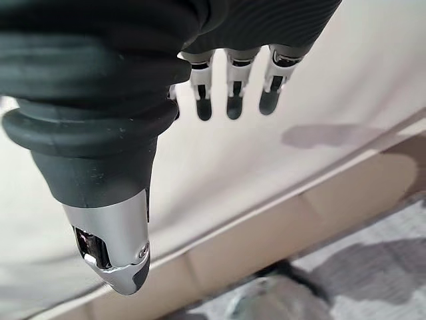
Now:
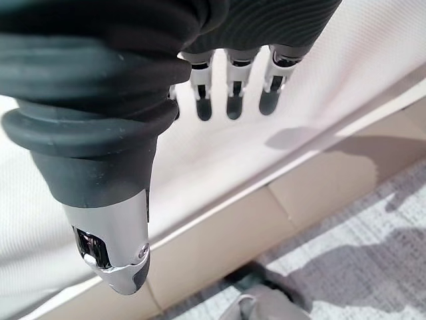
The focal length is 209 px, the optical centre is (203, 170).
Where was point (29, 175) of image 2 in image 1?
hidden
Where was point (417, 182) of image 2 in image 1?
out of view
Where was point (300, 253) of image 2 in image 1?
[326, 251]
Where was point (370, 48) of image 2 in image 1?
[412, 77]
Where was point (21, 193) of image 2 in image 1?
hidden
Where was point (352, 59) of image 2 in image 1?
[395, 88]
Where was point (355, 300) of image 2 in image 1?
[378, 298]
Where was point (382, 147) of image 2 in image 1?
[417, 161]
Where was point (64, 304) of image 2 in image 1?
hidden
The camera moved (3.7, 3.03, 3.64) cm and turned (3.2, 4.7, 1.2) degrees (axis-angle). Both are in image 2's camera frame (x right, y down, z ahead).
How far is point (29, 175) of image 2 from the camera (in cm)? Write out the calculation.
Match in image 1: hidden, so can't triangulate
Depth ≈ 18.1 cm
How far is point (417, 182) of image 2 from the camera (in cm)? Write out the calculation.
Match in image 1: out of view, so can't triangulate
Depth ≈ 49.0 cm
